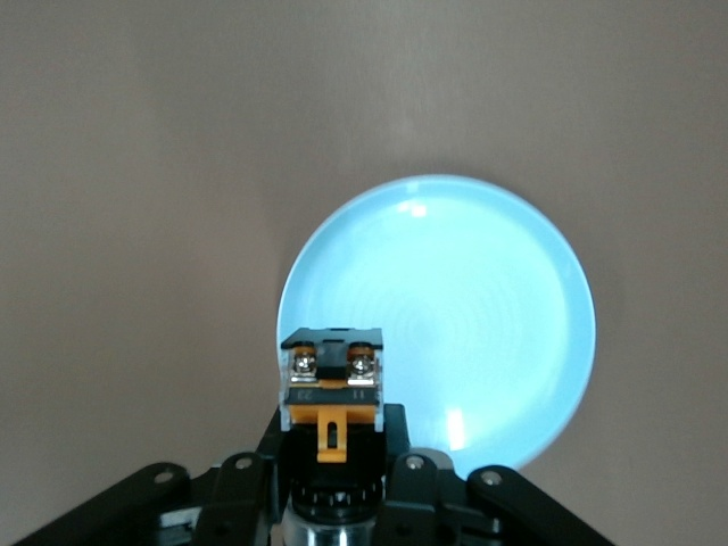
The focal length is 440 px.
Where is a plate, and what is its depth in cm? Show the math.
Position in the image: (473, 289)
Endpoints: (330, 217), (577, 405)
Size in the image = √((577 - 330)² + (405 - 217)²) = 310 px
Real size ≈ 18.3 cm
Depth = focal length · real size / size in the image = 440 · 18.3 / 310 = 26.0 cm
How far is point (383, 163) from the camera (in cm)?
26.6
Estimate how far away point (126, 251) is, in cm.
27.5
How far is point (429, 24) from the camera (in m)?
0.26
